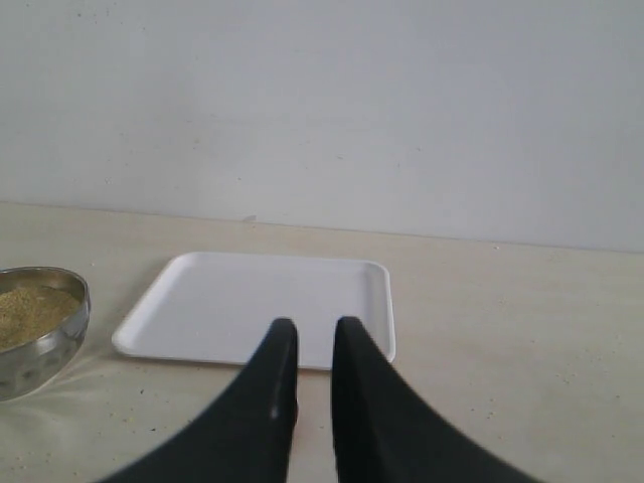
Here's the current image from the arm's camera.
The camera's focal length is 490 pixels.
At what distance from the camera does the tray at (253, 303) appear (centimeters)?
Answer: 52.9
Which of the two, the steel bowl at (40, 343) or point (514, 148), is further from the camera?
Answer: point (514, 148)
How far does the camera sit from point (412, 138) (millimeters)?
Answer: 637
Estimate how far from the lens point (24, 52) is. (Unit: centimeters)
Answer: 66.0
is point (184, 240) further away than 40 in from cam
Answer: nope
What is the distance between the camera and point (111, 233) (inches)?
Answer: 26.8
